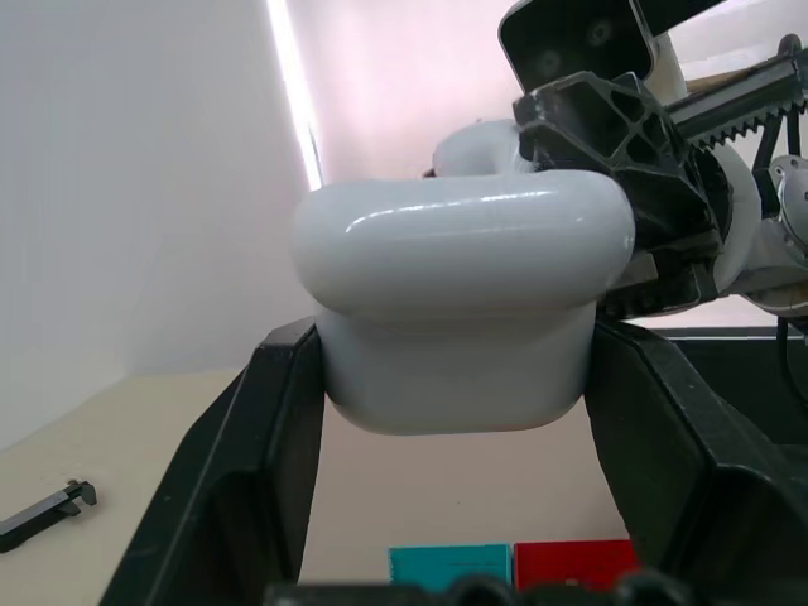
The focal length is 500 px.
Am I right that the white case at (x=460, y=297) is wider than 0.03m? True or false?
True.
